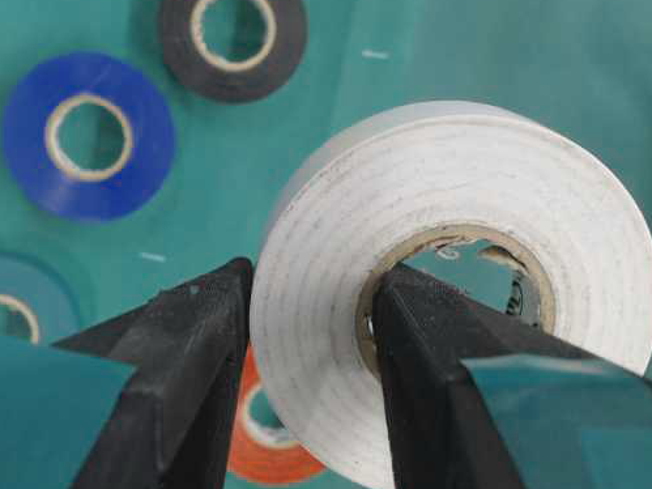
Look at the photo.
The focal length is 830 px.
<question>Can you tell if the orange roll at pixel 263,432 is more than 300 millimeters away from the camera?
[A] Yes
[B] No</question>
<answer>A</answer>
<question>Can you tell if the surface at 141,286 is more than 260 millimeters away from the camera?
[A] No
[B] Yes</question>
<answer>B</answer>
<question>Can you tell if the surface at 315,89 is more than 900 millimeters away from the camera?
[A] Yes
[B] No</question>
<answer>B</answer>
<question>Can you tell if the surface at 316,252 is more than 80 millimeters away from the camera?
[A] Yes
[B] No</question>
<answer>A</answer>
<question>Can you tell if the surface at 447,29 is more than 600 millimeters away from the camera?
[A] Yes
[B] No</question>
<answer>B</answer>
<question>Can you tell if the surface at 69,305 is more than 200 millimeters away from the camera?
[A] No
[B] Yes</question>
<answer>B</answer>
